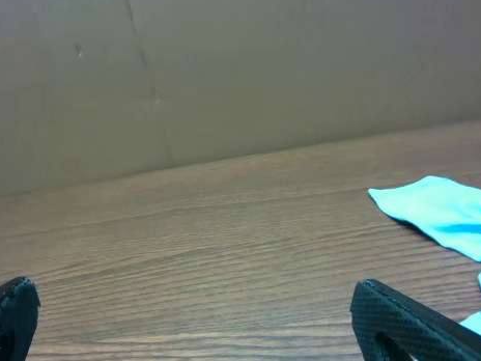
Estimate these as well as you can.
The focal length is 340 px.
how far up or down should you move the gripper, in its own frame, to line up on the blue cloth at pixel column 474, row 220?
113 millimeters down.

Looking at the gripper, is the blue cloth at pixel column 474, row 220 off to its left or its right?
Right.

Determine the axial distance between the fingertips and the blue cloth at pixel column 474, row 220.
About 217 millimeters.

